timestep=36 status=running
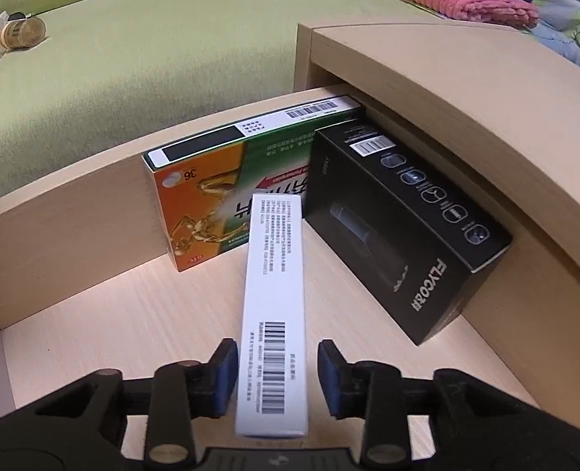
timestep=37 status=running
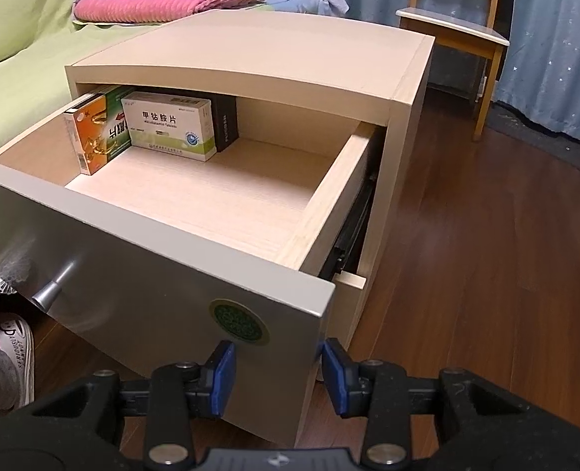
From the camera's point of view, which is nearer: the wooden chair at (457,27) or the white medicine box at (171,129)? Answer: white medicine box
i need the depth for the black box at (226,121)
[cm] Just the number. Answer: 41.8
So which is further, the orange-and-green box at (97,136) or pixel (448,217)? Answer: pixel (448,217)
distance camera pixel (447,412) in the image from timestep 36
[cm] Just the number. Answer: 6.9
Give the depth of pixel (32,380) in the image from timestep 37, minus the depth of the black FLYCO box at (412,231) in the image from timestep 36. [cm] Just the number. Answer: 32.4
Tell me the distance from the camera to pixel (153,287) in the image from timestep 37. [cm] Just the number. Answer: 14.8
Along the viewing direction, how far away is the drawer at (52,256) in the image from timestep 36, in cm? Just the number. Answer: 18.5
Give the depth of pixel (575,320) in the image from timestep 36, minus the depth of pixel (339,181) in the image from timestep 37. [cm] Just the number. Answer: -6.5
